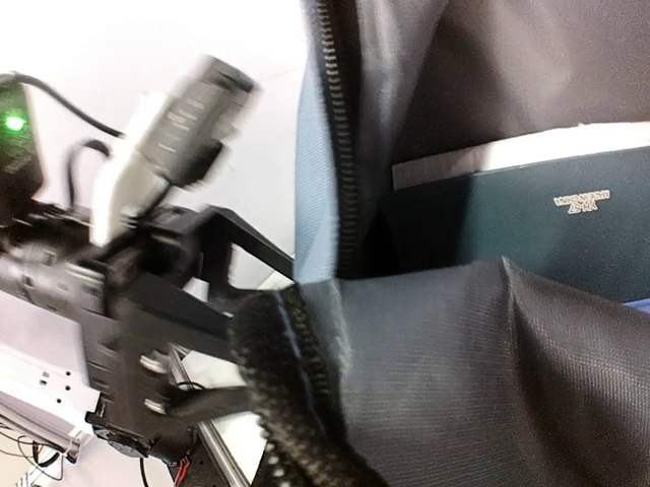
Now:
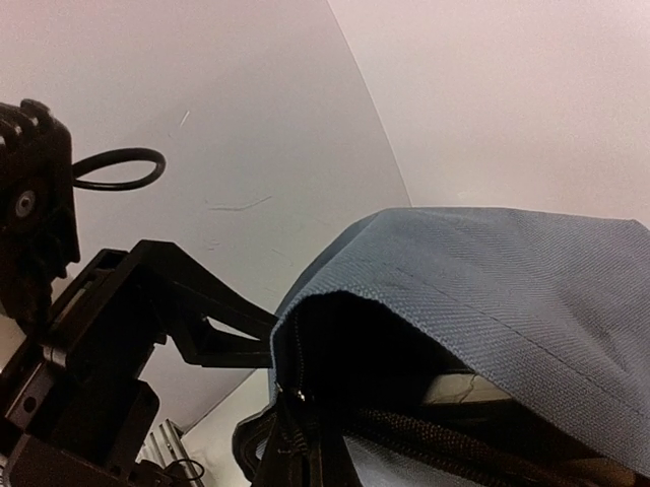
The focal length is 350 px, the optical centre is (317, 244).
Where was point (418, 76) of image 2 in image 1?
out of view
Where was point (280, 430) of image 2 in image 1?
on the gripper
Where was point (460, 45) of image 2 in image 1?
out of view
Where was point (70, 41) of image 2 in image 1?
out of view
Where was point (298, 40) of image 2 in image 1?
out of view
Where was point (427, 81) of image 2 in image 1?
out of view
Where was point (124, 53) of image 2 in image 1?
out of view
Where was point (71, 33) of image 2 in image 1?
out of view
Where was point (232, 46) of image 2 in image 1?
out of view
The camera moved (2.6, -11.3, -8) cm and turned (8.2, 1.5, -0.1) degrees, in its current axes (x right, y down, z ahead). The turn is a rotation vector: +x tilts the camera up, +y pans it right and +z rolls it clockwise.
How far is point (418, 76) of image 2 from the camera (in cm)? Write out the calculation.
Same point in image 1: out of view, so can't triangulate
Depth ≈ 59.0 cm
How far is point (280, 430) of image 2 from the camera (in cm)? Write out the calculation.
Same point in image 1: it moves with the camera, so can't triangulate
Depth ≈ 7.8 cm
